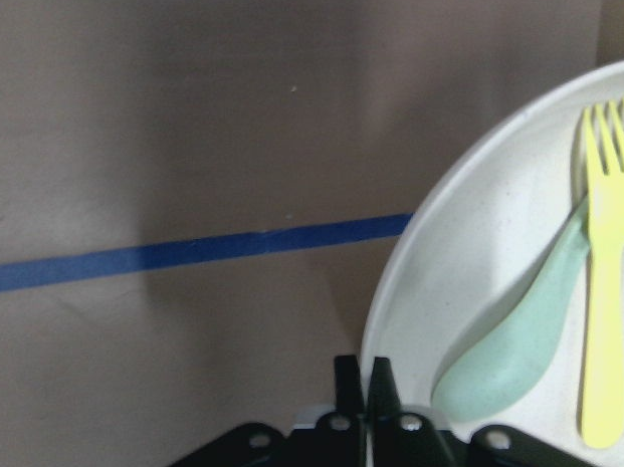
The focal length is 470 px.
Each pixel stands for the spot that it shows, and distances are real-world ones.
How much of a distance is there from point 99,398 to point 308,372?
0.309 feet

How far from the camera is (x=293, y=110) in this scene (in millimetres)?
204

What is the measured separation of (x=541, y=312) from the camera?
7.17 inches

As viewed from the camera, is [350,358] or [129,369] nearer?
[350,358]

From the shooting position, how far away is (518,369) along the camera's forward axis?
18.6 cm

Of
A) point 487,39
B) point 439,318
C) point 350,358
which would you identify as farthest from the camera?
point 487,39

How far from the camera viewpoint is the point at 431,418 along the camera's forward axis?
11.3 centimetres

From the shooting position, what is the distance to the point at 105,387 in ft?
0.67

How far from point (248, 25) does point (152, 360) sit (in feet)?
0.48

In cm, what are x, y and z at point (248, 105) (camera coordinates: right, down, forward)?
(-2.6, -5.3, 19.8)

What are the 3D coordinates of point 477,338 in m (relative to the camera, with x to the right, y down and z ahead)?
(0.065, 0.041, 0.182)

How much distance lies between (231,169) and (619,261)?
0.527 feet

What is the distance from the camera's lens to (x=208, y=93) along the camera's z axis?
192 mm

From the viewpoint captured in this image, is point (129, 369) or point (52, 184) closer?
point (52, 184)

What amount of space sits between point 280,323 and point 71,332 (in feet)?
0.29

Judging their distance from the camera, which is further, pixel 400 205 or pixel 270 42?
pixel 400 205

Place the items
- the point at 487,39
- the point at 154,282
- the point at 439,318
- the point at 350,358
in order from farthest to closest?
the point at 487,39
the point at 154,282
the point at 439,318
the point at 350,358

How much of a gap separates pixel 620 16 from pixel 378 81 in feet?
0.48

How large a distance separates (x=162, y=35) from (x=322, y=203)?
0.310ft

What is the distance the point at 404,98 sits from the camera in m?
0.22

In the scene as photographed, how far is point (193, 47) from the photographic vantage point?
0.19 m

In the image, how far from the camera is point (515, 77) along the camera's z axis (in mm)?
234

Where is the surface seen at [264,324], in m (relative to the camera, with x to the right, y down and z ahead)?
(-0.022, 0.043, 0.220)
